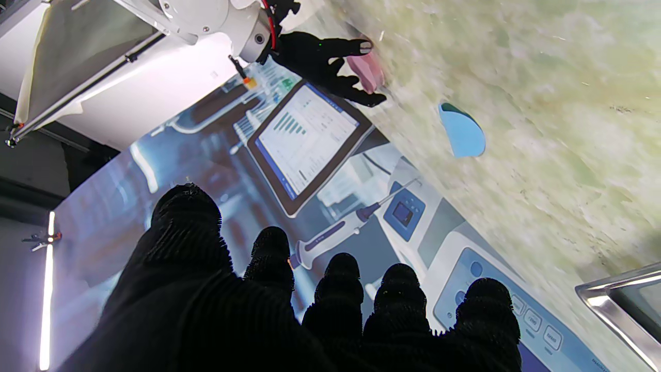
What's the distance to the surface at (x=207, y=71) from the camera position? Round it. 2.8 m
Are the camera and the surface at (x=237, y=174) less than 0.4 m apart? no
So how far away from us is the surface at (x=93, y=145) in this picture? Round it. 3.5 m
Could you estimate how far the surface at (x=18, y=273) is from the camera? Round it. 2.2 m
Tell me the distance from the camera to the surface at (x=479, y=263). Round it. 0.6 m
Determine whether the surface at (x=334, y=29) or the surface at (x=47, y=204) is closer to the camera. the surface at (x=334, y=29)
